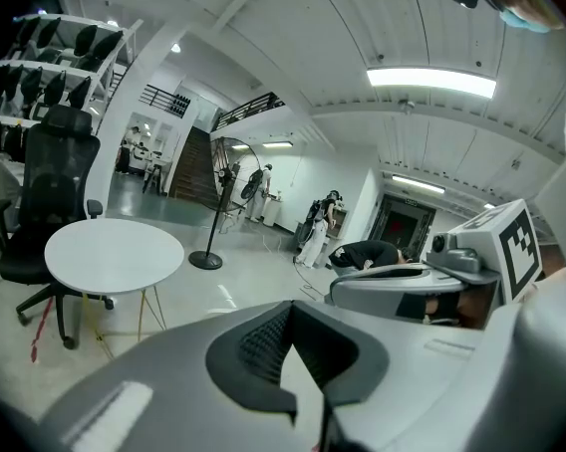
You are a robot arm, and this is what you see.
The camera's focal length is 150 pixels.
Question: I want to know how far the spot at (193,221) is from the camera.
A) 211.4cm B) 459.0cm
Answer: A) 211.4cm

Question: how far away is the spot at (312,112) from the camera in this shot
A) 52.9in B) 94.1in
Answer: B) 94.1in

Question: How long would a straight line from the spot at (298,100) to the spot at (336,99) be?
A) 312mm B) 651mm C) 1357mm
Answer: B) 651mm

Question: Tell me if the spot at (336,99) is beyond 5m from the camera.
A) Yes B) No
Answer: B) No

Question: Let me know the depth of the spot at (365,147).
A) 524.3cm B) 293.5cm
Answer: B) 293.5cm

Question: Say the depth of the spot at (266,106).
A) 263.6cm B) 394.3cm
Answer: B) 394.3cm

